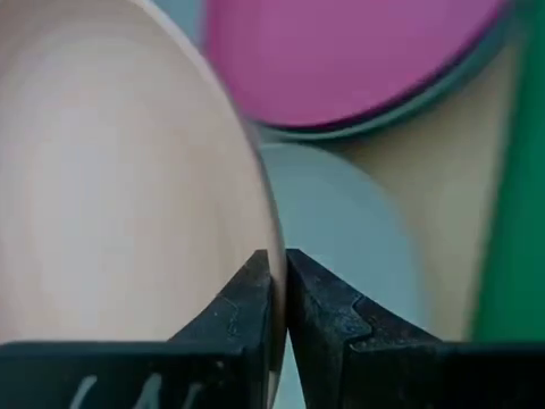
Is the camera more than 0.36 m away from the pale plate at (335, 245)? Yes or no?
no
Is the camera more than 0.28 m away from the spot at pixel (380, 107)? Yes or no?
no
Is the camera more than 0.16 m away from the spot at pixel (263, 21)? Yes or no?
yes
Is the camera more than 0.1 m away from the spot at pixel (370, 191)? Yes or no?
yes
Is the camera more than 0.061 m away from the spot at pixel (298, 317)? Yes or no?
yes
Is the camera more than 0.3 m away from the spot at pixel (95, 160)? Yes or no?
no
